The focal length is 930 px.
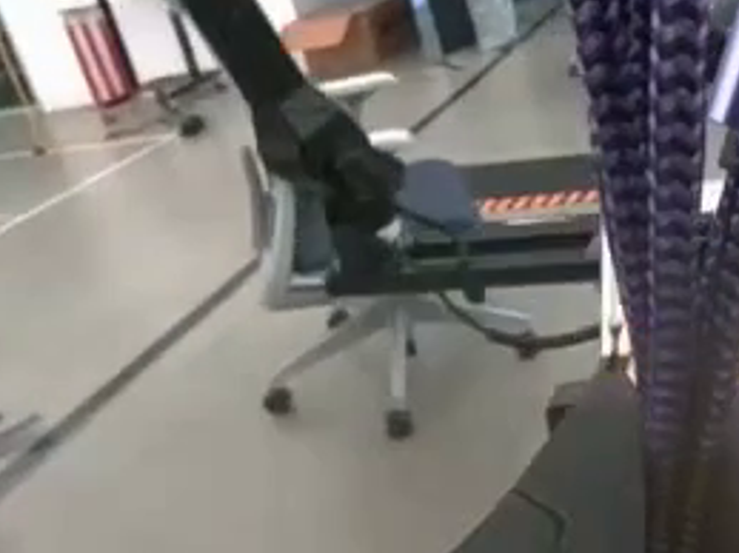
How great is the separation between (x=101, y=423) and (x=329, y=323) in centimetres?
64.9

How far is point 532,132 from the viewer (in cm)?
398.4

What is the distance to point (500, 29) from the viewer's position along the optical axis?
18.848ft

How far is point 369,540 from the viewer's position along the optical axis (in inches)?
73.80

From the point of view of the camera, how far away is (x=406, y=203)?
2.681 feet

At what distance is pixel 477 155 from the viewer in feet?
12.671

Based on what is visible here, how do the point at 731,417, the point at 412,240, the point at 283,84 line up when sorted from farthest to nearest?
the point at 412,240 > the point at 283,84 > the point at 731,417

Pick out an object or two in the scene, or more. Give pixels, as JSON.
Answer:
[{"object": "purple cable", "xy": [697, 163]}]

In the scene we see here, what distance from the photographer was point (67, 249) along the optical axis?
13.774 ft

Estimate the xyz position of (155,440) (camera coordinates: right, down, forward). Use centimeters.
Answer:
(-51.6, 41.1, 249.6)

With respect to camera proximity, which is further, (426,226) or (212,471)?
(212,471)

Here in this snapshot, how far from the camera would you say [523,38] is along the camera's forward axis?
5.775m

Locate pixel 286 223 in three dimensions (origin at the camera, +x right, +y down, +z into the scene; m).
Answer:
(-0.173, -0.119, 2.167)

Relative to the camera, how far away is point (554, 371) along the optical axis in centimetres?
223.2

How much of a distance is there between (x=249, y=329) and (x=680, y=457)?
291.1cm

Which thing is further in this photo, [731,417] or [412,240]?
[412,240]

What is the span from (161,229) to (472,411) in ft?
7.457

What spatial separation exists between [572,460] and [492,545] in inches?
0.62
